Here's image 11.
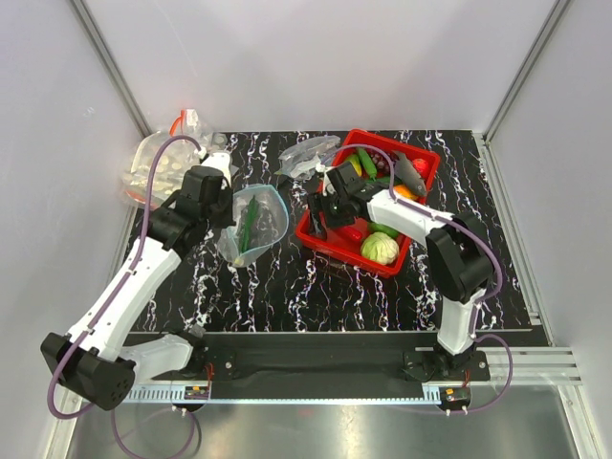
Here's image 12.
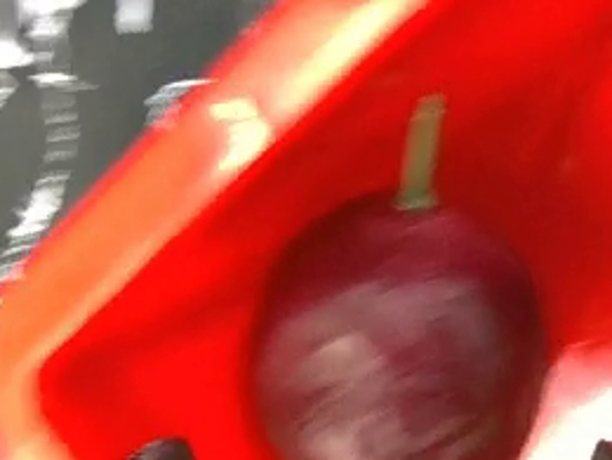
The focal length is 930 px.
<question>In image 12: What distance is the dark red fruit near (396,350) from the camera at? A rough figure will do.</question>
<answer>about 15cm</answer>
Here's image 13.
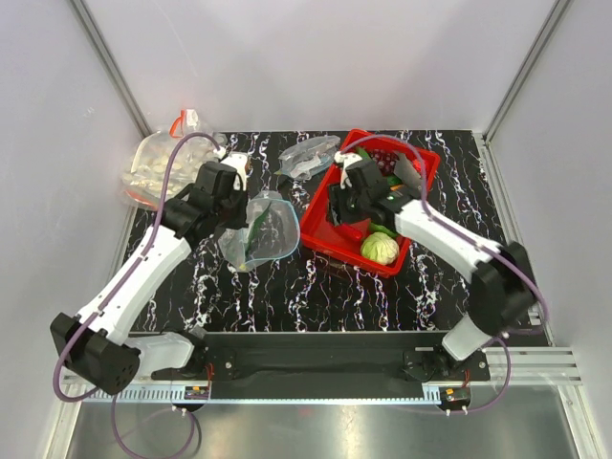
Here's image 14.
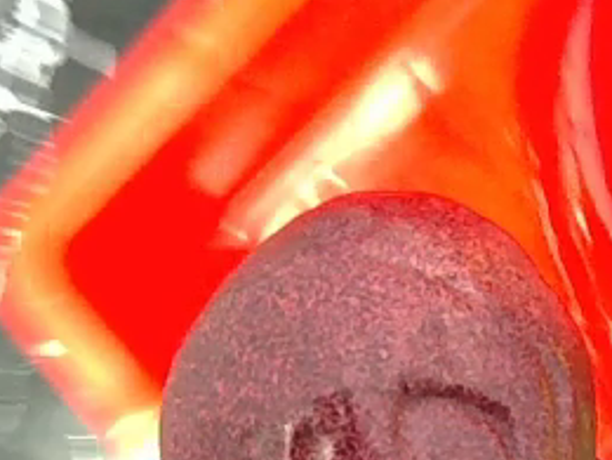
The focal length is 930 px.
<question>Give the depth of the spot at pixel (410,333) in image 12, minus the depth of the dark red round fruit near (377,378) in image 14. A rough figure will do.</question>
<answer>5cm</answer>
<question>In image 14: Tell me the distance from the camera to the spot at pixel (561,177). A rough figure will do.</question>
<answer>about 26cm</answer>
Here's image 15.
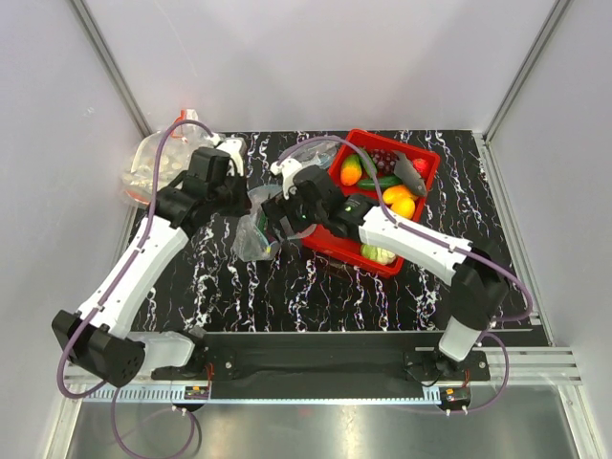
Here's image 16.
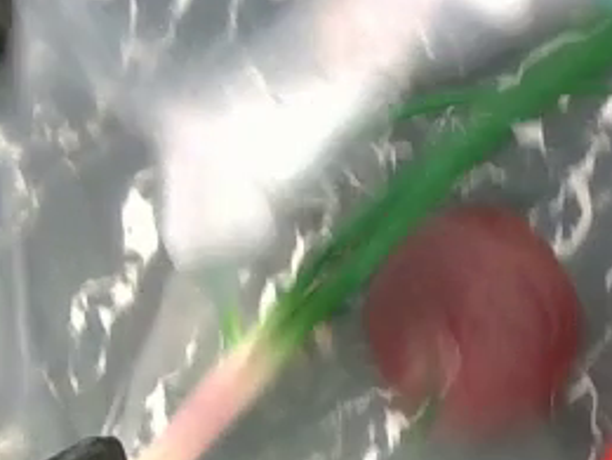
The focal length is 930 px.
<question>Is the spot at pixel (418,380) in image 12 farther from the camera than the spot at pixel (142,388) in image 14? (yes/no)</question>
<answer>no</answer>
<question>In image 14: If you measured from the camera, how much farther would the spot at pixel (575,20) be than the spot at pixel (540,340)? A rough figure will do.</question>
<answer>about 15cm</answer>
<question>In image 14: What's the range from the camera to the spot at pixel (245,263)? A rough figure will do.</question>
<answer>about 12cm</answer>
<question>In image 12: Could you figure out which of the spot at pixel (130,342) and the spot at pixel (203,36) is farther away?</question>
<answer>the spot at pixel (203,36)</answer>
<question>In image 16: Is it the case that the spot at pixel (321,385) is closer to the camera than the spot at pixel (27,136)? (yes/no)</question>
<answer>yes</answer>
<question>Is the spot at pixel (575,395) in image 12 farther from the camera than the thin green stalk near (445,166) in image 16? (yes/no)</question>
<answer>no</answer>
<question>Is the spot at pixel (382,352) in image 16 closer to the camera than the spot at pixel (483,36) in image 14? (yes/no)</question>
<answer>no</answer>
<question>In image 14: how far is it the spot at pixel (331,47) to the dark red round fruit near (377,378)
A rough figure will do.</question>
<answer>about 15cm</answer>
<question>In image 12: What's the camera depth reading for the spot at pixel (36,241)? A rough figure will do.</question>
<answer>about 24cm</answer>
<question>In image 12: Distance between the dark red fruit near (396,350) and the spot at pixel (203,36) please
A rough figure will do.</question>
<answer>about 10cm</answer>
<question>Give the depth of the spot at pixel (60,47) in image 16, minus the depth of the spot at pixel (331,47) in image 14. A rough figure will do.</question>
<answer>16cm</answer>
